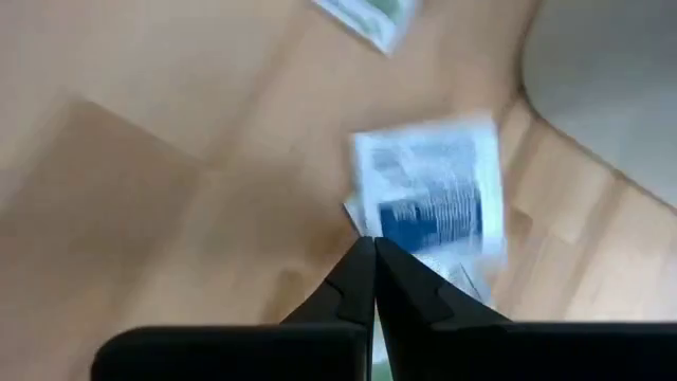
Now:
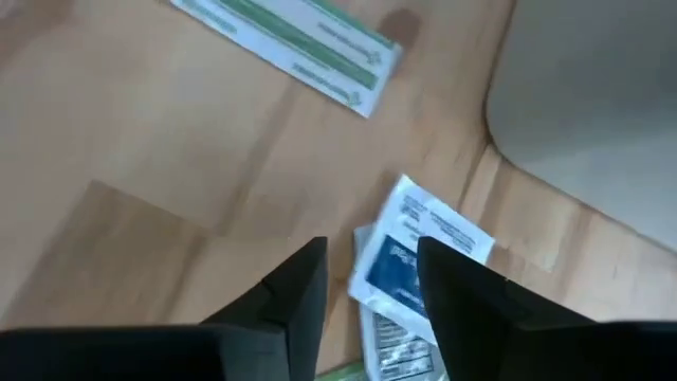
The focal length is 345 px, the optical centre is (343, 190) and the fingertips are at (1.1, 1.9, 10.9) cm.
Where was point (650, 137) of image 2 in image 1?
out of view
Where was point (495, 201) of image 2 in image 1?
[520, 165]
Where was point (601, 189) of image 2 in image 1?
[641, 155]
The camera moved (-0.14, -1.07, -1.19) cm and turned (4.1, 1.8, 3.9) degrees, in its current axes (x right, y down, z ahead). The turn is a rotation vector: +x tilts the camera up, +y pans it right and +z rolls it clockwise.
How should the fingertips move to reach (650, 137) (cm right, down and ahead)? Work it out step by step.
Same point in image 1: out of view, so can't triangulate
Estimated depth ≈ 9.7 cm
Right of the camera = (x - centre x) · depth / focal length = (650 - 343) · 9.7 / 345 = 8.6 cm
Down from the camera = (y - centre y) · depth / focal length = (137 - 190) · 9.7 / 345 = -1.5 cm
From the fingertips = (right, down, depth) - fingertips = (8.6, -1.5, 9.7) - (1.1, 1.9, 10.9) = (7.5, -3.4, -1.2) cm
Between the fingers? no
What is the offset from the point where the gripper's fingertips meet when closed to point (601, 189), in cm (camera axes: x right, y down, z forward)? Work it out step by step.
Same point in image 1: (641, 155)
Lens distortion: small
Corrected for the turn = (641, 155) rotated by (-4.1, -1.8, -3.9) degrees = (619, 161)
Disparity in y = 161 - 189 = -28 px
Pixels from centre = 161 - 190 = -29 px
Depth = (focal length · move down - pixels from centre · move ahead) / disparity = (345 · (-1.07) - (-29) · (-1.19)) / (-28) = (-369.15 - 34.51) / (-28) = -403.66 / (-28) = 14.4 cm
Right of the camera = (x - centre x) · depth / focal length = (601 - 343) · 14.4 / 345 = 10.8 cm
Down from the camera = (y - centre y) · depth / focal length = (189 - 190) · 14.4 / 345 = 0.0 cm
From the fingertips = (right, down, depth) - fingertips = (10.8, 0.0, 14.4) - (1.1, 1.9, 10.9) = (9.7, -1.9, 3.5) cm
Between the fingers? no
